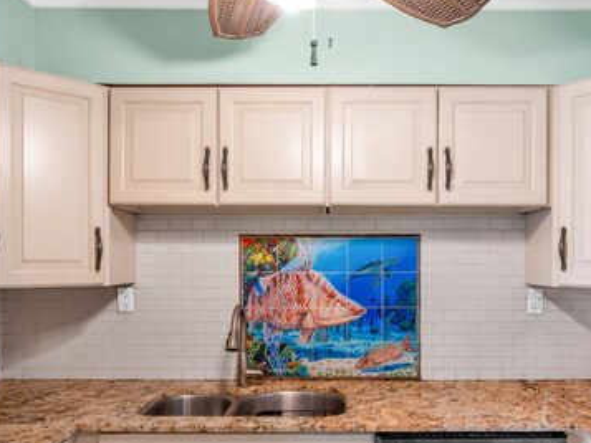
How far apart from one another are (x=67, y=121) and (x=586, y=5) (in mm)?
2256

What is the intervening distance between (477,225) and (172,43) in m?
1.61

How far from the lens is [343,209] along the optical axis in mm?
2238

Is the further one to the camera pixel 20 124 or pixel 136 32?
pixel 136 32

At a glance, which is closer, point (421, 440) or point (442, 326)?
point (421, 440)

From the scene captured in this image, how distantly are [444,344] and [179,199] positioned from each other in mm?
1350

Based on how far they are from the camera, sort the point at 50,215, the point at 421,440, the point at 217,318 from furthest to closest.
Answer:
the point at 217,318, the point at 50,215, the point at 421,440

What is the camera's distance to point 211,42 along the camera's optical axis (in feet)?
7.85

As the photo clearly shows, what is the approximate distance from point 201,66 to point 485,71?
1.27 metres

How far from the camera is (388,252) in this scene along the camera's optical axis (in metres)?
2.36

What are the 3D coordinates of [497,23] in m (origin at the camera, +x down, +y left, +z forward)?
(-0.87, -0.90, 2.32)

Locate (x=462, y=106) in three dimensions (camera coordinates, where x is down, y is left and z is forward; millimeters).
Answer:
(-461, -682, 2092)

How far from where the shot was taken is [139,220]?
244 cm

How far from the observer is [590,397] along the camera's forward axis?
1935 mm

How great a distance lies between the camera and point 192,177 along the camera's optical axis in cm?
215

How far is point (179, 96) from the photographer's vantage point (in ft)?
7.13

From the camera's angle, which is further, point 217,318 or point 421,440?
point 217,318

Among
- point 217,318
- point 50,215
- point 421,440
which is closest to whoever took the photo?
point 421,440

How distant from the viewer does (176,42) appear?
2.41 metres

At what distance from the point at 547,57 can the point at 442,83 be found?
482mm

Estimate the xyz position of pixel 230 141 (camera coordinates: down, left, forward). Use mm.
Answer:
(-319, 256, 2140)

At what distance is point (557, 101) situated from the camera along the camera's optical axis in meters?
2.05

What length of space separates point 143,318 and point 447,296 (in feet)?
4.66
